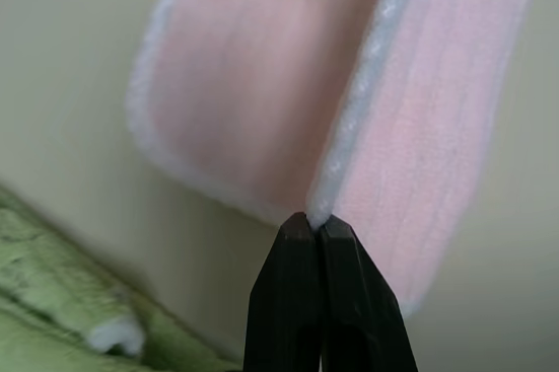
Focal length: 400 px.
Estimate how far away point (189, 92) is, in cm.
18.3
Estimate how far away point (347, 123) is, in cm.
11.6
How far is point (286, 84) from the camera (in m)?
0.177
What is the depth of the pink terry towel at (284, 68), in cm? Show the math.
True size ≈ 15.8 cm
Opposite edges: (149, 28), (489, 129)
Size in pixels = √((489 - 149)² + (129 - 28)²) = 355 px
Depth = focal length × true size / size in pixels = 400 × 15.8 / 355 = 17.8 cm
